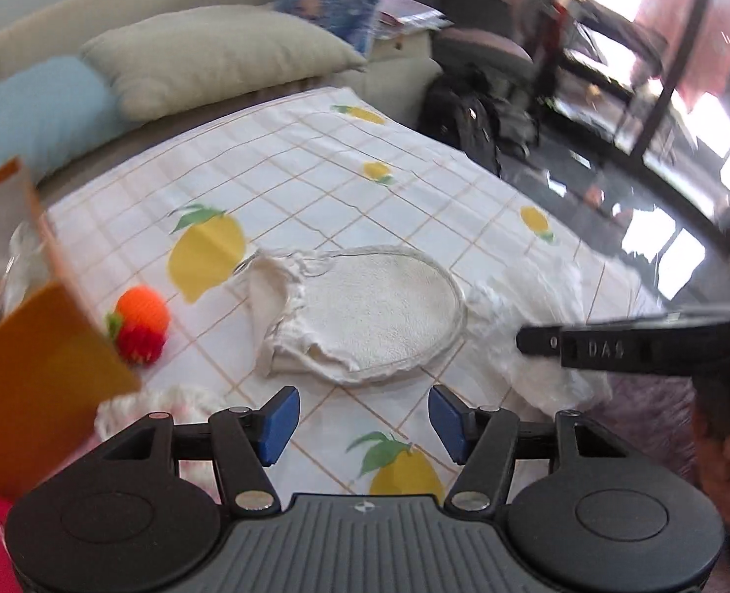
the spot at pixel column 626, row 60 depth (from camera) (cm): 125.9
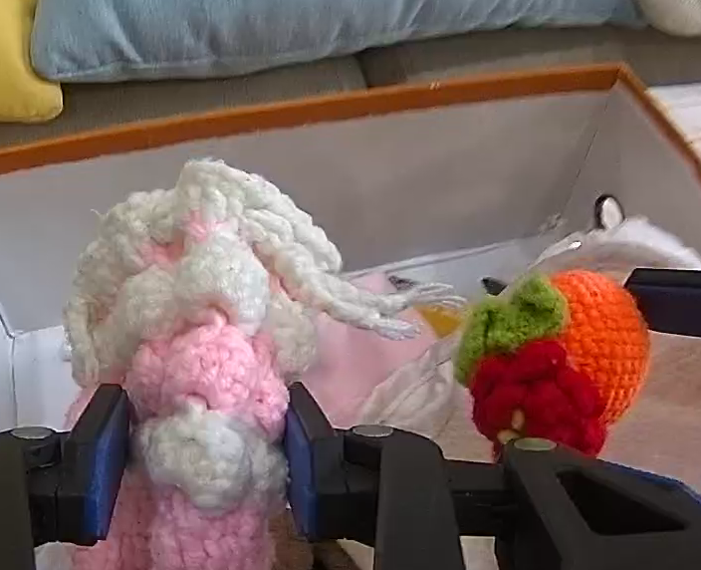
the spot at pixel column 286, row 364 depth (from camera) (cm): 13.5
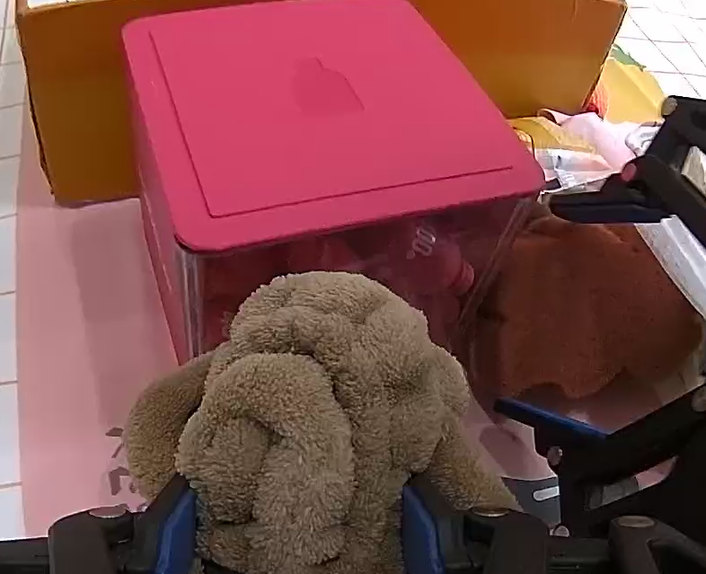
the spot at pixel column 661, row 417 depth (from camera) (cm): 17.7
